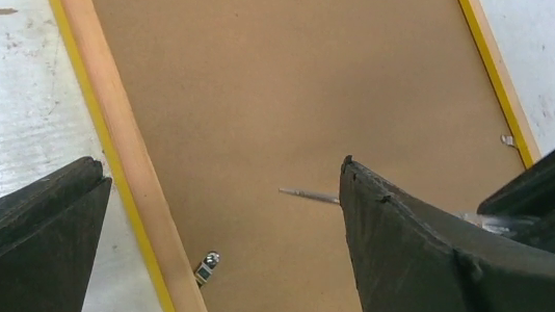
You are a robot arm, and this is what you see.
With 9 cm more along my pointing direction, would I still be short of the brown backing at [291, 43]? (Y/N)
Y.
Does the brown backing at [291, 43] appear on the left or right relative to the tool tip?
Right.
How far the fingers are from the wood strip at [181, 293]?
10.5 cm.
